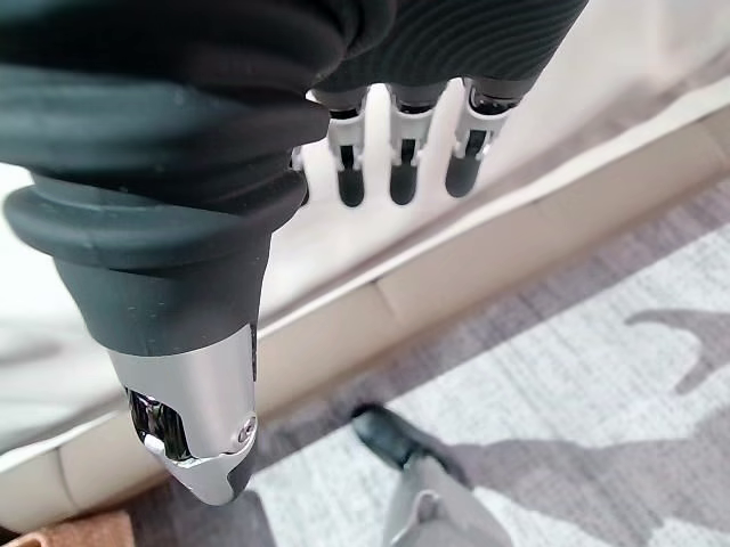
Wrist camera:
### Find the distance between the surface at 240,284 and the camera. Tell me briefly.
I'd say 6.4cm.

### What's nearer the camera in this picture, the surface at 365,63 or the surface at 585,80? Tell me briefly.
Looks like the surface at 365,63.

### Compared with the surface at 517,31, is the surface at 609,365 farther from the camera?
yes

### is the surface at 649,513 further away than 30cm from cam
yes

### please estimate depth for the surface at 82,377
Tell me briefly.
35.0cm from the camera.

